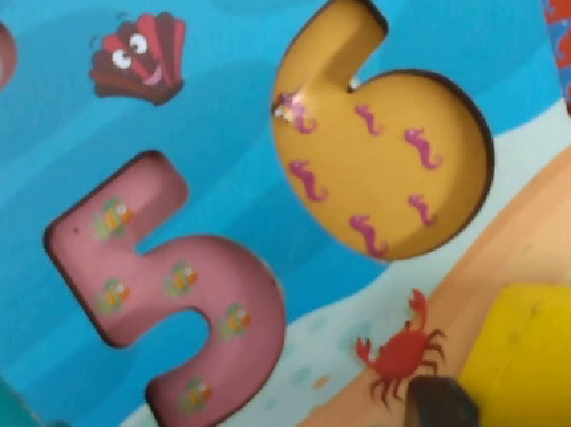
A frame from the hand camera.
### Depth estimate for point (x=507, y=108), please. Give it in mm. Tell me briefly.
About 169 millimeters.

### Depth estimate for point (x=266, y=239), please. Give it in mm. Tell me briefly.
About 166 millimeters.

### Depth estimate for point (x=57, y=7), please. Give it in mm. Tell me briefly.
About 164 millimeters.

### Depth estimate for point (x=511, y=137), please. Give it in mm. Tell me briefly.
About 169 millimeters.

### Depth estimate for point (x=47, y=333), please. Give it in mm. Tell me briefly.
About 163 millimeters.

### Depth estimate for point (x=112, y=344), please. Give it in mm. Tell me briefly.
About 164 millimeters.

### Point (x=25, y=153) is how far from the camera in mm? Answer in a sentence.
Point (x=25, y=153) sits about 164 millimeters away.

